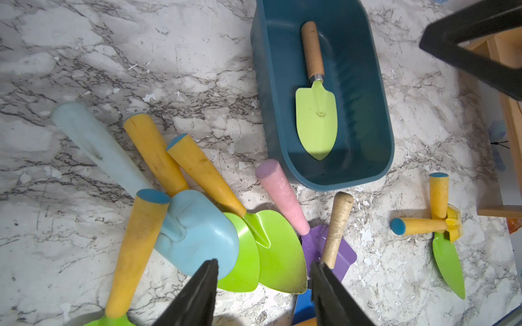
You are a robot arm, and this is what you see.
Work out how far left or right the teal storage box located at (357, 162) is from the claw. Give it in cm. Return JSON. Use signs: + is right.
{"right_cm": 13.5}

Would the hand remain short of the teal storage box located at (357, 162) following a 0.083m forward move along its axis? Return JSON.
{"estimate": true}

